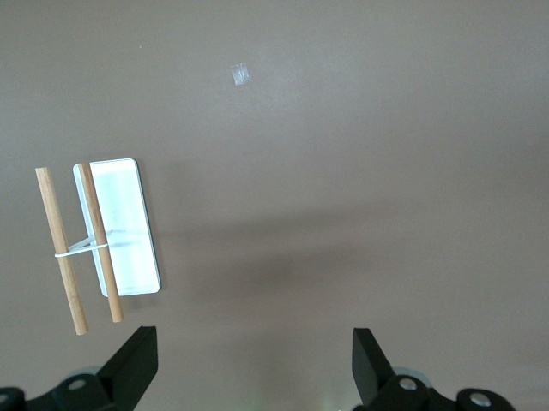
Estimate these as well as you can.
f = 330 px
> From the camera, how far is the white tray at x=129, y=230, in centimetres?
approx. 56.7 centimetres
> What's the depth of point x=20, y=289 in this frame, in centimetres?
approx. 59.9 centimetres
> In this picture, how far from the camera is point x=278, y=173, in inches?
approx. 21.5 inches
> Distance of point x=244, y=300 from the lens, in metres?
approx. 0.595 metres
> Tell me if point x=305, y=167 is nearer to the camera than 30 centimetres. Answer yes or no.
no
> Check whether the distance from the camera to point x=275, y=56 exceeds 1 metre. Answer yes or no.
no
